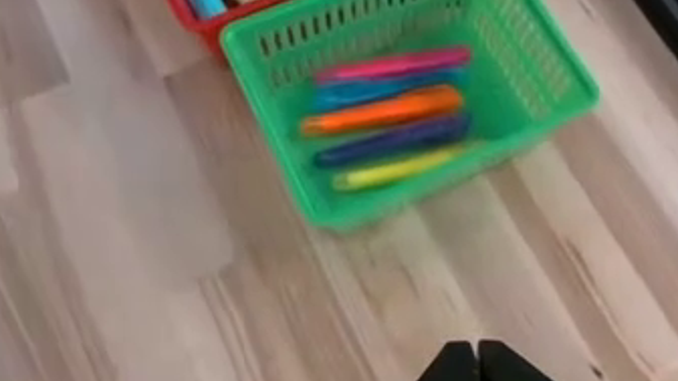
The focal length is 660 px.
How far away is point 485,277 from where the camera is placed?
331 mm

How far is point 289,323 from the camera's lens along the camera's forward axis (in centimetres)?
32.7

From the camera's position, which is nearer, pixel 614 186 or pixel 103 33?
pixel 614 186

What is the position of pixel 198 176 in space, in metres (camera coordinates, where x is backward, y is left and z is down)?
(-0.361, 0.073, -0.007)

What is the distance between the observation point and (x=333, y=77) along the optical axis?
0.366 m

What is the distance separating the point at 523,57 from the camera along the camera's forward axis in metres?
0.347

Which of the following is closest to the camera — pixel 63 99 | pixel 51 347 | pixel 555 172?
pixel 51 347

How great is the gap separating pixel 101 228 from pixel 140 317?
53mm

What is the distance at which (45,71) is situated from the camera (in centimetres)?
39.0

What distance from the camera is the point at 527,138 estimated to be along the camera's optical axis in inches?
11.70

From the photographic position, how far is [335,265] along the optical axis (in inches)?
13.30

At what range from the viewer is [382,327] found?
32.4 centimetres

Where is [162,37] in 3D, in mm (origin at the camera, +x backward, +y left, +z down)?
(-396, 99, -86)

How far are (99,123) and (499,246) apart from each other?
22.6 cm

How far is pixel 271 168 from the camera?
0.361 m

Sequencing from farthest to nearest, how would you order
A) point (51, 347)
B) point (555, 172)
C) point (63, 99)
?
point (63, 99), point (555, 172), point (51, 347)

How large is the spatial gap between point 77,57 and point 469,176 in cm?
22.9

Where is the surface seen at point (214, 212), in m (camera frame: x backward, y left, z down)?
(-0.352, 0.064, 0.012)

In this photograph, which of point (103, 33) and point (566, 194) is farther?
point (103, 33)

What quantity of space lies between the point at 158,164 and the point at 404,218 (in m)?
0.135

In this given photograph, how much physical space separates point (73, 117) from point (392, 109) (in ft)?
0.569

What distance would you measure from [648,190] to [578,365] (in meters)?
0.108

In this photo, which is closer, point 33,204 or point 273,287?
point 273,287
